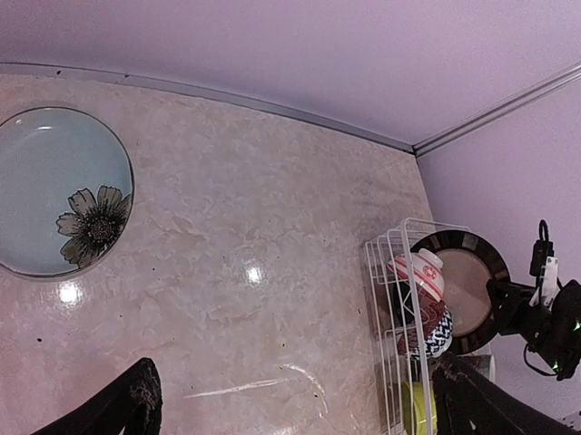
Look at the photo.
How far is the surface at (80, 384) from where the picture was taken, in centimetres? 24.8
What's the z-distance of the surface at (37, 123) from the camera, in centimetres? 28.4
The surface at (37, 123) to the surface at (556, 169), how far, in centimetres? 99.5
Estimate how far from the lens the surface at (310, 71) is. Measure in centimetres. 50.0
Which sits further from the lens, the surface at (556, 169) or the surface at (491, 146)? surface at (491, 146)
Using depth, how far is the surface at (541, 200) from the surface at (525, 207), in centimetres? 4.9
